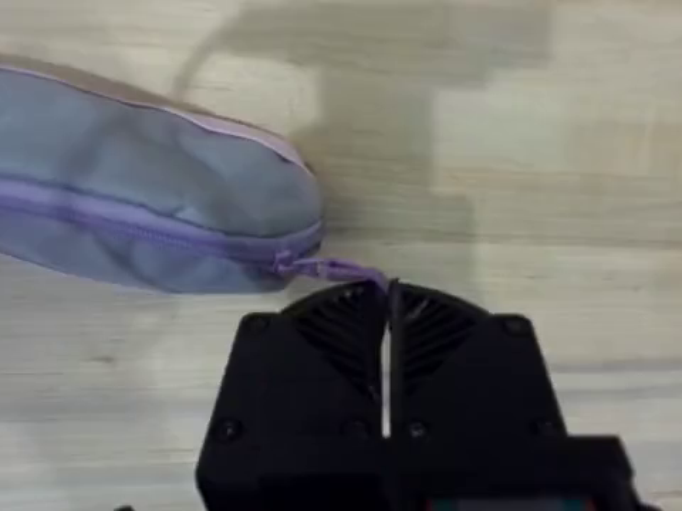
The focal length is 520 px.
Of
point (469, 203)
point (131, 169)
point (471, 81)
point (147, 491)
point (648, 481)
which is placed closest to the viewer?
point (131, 169)

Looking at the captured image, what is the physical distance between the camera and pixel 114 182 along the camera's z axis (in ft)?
0.68

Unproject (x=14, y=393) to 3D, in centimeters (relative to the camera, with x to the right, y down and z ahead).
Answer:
(-17.9, 7.6, 30.2)

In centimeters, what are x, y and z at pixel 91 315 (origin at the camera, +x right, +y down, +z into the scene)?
(-13.4, 3.3, 29.2)

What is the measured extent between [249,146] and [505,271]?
0.17 m

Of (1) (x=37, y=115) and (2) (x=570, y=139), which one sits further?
(2) (x=570, y=139)

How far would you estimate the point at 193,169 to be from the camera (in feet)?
0.74

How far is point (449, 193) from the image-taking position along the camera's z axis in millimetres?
294

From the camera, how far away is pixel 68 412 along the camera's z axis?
0.31 m

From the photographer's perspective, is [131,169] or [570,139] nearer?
[131,169]

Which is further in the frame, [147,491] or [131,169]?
[147,491]

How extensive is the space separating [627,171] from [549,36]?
3.76 inches

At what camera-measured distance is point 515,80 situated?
0.28 meters

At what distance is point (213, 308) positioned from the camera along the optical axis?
0.30m

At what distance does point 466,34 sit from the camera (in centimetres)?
26.7

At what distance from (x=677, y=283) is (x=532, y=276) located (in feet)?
0.35

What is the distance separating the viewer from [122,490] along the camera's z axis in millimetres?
331

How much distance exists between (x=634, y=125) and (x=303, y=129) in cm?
19.4

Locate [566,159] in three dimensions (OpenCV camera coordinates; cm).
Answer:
(13.2, -5.6, 29.5)

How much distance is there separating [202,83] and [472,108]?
0.14 meters

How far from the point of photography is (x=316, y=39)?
260 mm

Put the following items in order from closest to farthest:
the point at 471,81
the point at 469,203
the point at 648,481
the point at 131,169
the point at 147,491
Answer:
the point at 131,169 < the point at 471,81 < the point at 469,203 < the point at 147,491 < the point at 648,481

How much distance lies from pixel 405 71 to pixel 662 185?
177mm
